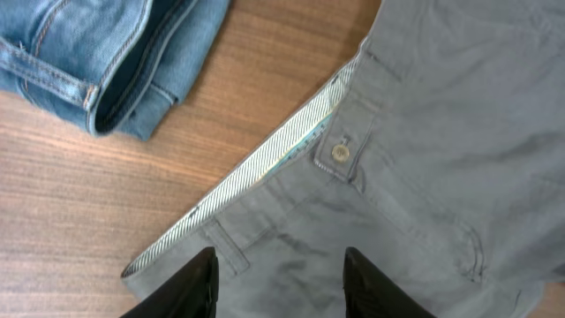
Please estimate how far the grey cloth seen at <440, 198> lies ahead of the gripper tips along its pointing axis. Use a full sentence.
The along-axis distance from the fingertips to the grey cloth seen at <440, 198> works out to 17.0 centimeters.
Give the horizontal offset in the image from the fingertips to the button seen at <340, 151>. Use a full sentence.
The arm's lateral step to align the jaws with the button seen at <340, 151> is 5.0 centimeters right.
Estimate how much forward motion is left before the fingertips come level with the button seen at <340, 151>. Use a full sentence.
The button seen at <340, 151> lies ahead of the gripper tips, along the gripper axis, by 15.9 centimeters.
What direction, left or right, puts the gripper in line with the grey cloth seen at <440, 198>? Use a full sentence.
Relative to my fingers, the grey cloth seen at <440, 198> is on my right.
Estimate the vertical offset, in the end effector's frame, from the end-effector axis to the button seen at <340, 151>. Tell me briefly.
It's 3.2 centimeters down in the gripper's frame.
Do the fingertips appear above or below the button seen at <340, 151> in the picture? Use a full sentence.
The fingertips appear below the button seen at <340, 151> in the picture.
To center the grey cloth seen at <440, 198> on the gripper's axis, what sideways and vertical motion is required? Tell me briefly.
It's 15.8 centimeters right and 8.9 centimeters down.
